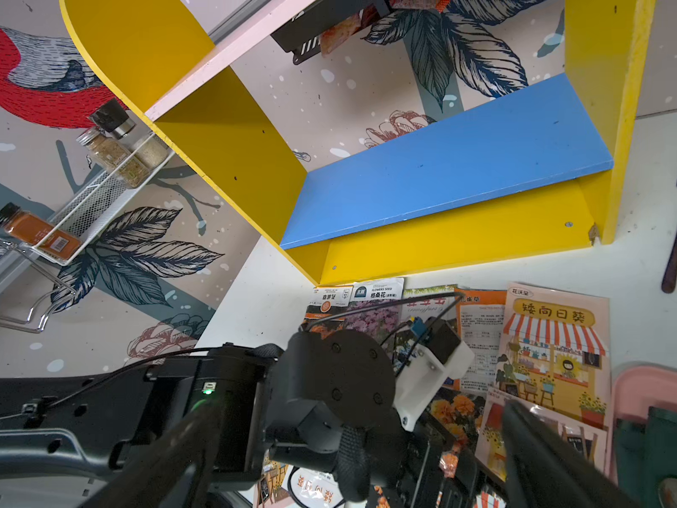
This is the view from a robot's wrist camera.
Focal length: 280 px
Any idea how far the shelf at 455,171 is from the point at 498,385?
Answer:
The estimated distance from the point at 498,385 to the shelf at 455,171 is 27.3cm.
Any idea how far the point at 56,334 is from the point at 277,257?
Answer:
The estimated distance from the point at 277,257 to the point at 56,334 is 46.6cm.
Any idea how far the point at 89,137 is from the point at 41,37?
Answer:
The estimated distance from the point at 41,37 to the point at 89,137 is 23.1cm.
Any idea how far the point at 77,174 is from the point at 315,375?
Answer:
The estimated distance from the point at 315,375 to the point at 77,174 is 75.0cm.
